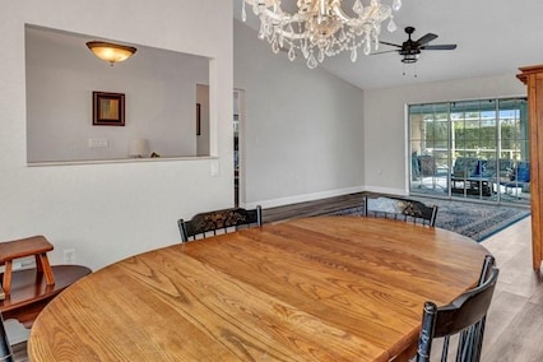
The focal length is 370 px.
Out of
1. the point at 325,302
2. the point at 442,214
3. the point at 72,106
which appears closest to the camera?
the point at 325,302

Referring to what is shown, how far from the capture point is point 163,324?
0.99 m

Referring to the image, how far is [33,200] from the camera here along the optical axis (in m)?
2.39

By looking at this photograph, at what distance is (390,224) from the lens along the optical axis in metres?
1.94

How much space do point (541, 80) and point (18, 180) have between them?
4.11 m

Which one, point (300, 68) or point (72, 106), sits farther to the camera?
point (300, 68)

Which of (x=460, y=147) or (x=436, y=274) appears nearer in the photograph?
(x=436, y=274)

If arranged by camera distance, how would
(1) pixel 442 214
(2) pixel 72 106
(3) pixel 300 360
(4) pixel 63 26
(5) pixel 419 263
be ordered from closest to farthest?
(3) pixel 300 360 → (5) pixel 419 263 → (4) pixel 63 26 → (2) pixel 72 106 → (1) pixel 442 214

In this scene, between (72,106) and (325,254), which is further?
(72,106)

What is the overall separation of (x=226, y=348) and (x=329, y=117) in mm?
6814

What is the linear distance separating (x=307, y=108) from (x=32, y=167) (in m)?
5.18

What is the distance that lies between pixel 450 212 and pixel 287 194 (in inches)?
109

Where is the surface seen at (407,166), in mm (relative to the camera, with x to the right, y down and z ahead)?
(2925, -329, 7631)

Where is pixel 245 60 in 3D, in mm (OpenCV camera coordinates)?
(-404, -1947, 5757)

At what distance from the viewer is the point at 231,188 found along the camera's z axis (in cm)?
335

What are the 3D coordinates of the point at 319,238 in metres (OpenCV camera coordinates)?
(0.23, 0.26, 1.72)

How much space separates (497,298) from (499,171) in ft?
15.2

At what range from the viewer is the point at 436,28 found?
476 centimetres

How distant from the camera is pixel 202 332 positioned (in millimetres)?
951

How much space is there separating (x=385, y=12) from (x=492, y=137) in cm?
553

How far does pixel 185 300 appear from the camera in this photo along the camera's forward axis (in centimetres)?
113

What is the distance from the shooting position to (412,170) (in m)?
7.67

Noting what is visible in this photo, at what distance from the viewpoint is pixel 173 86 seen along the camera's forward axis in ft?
16.0
